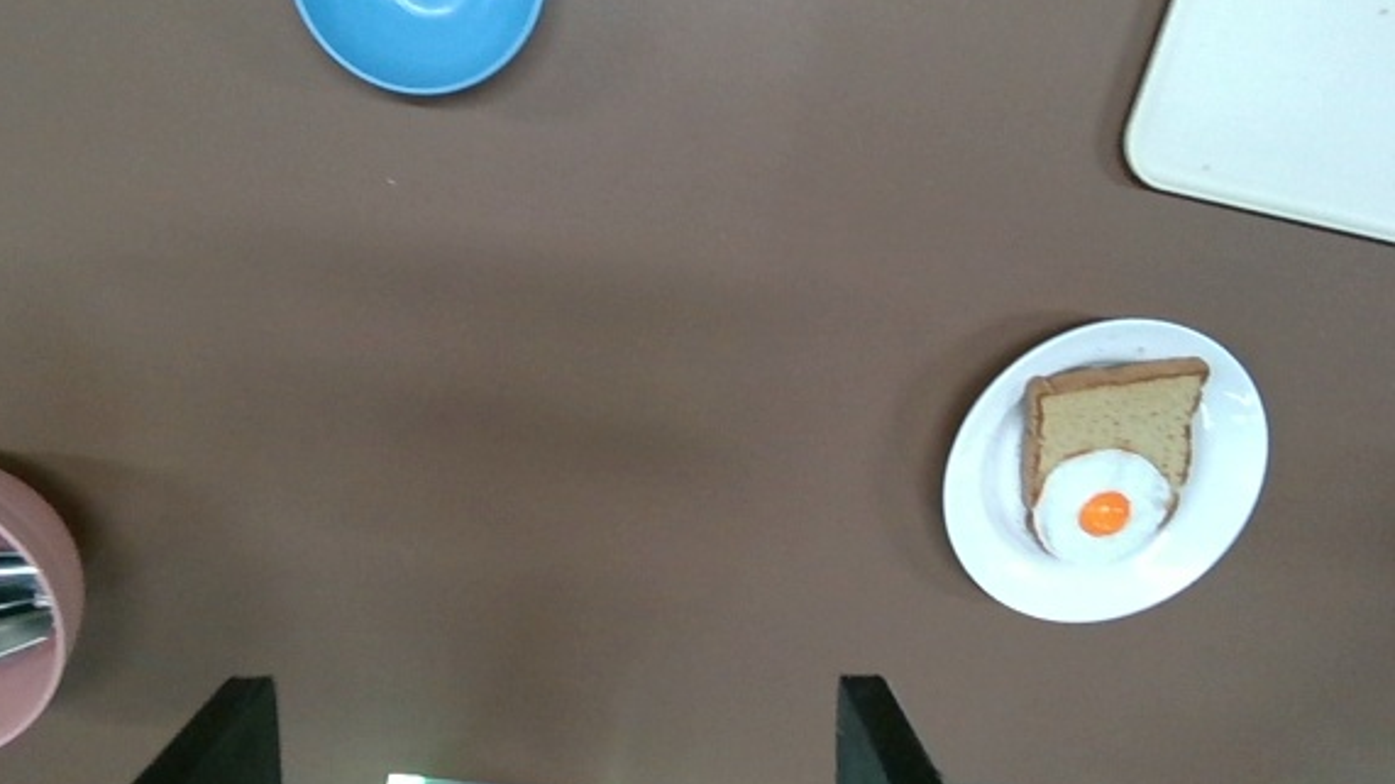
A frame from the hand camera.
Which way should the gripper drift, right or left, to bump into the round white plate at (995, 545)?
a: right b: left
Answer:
a: right
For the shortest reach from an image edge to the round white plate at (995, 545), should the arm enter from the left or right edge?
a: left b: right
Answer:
b: right
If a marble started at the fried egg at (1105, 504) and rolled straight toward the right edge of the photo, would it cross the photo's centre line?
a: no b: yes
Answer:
a: no
